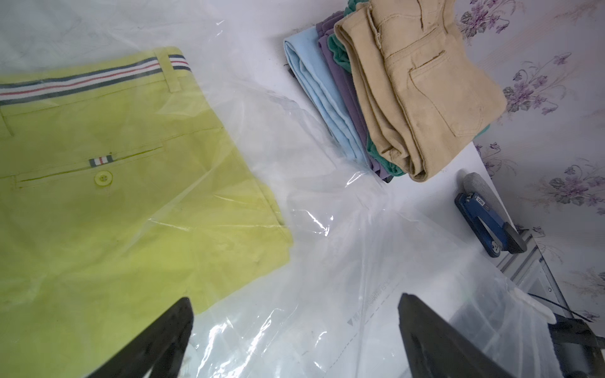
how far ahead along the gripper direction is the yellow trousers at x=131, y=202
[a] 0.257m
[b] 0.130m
b

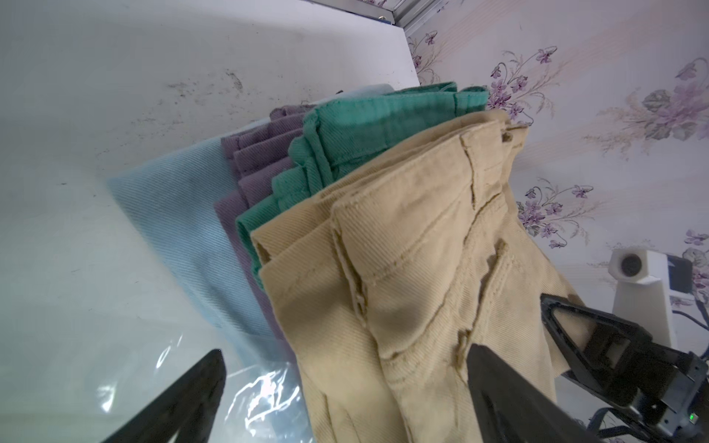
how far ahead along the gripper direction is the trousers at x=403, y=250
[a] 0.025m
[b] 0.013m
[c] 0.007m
a

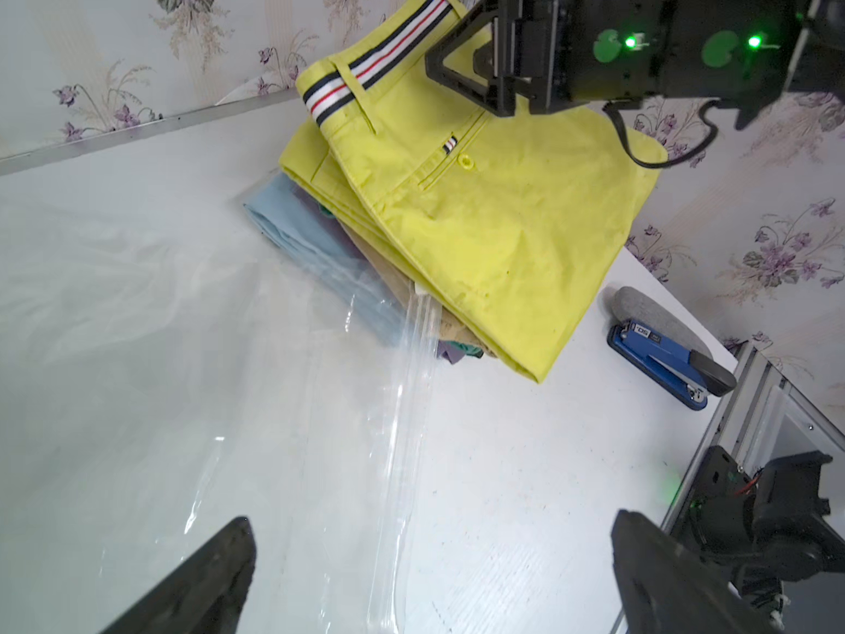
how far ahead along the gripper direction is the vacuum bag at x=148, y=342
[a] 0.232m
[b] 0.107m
a

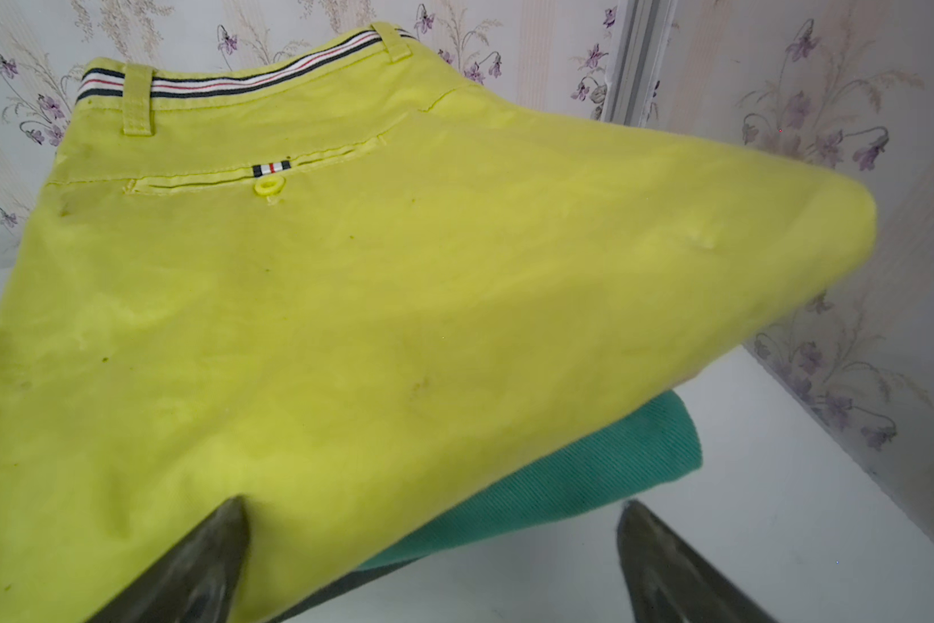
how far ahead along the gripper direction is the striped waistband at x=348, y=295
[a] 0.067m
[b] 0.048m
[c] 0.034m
a

